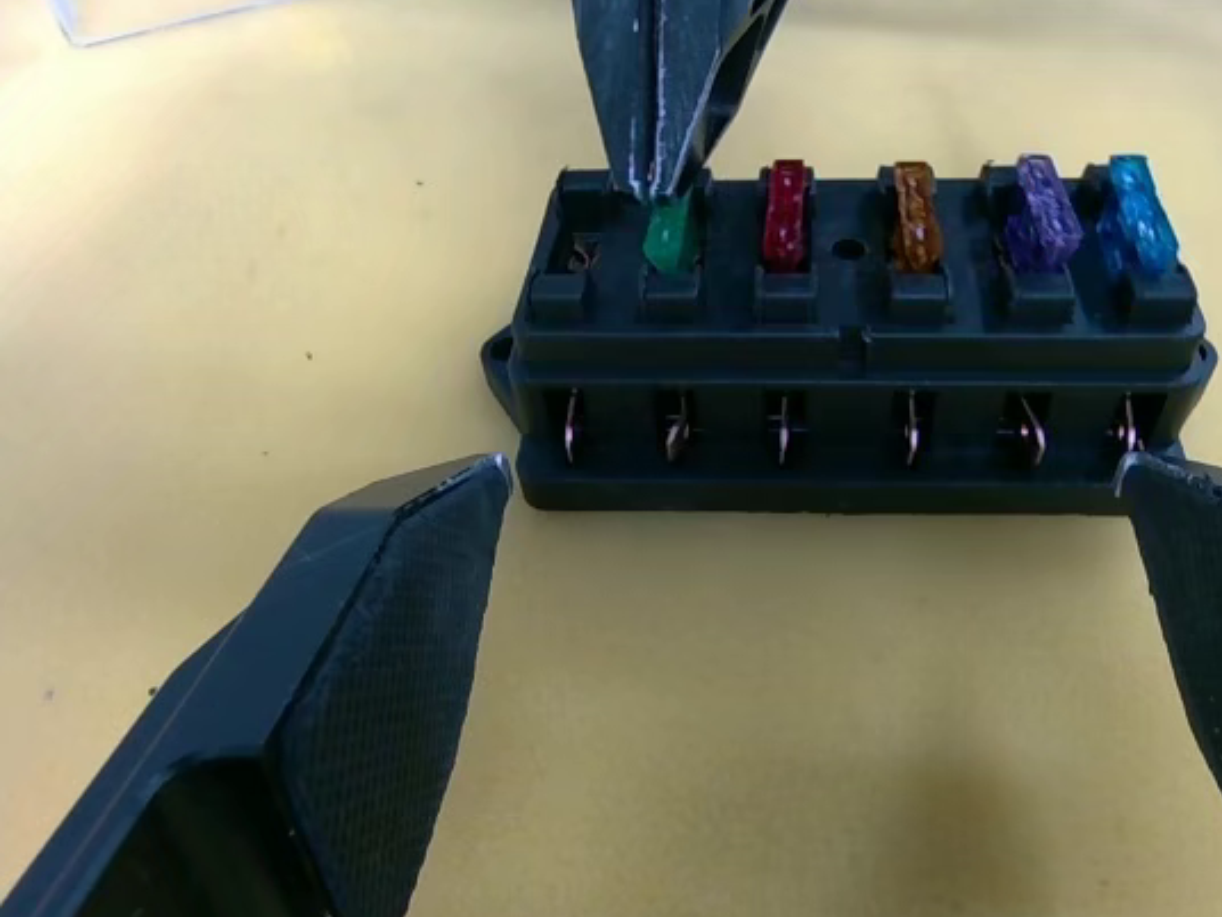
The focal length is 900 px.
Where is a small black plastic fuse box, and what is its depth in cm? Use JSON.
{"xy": [837, 386], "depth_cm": 12.0}
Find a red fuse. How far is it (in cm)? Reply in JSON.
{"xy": [783, 254], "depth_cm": 12.1}
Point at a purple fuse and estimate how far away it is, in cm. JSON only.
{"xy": [1040, 233], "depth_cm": 12.0}
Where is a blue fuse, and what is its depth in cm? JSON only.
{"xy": [1136, 238], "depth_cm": 12.0}
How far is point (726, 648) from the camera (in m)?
0.12
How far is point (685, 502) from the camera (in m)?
0.13
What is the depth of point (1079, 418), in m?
0.12
